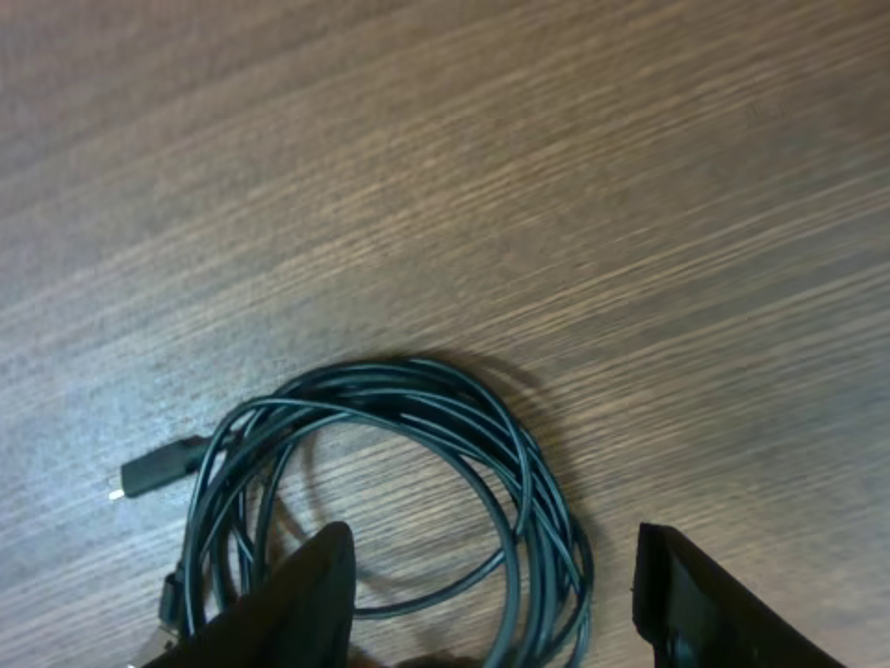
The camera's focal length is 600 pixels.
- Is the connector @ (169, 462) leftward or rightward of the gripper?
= left
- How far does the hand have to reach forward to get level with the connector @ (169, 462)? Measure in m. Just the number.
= 0.089
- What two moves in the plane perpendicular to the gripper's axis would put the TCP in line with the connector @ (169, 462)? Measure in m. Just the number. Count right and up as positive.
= -0.111, -0.050
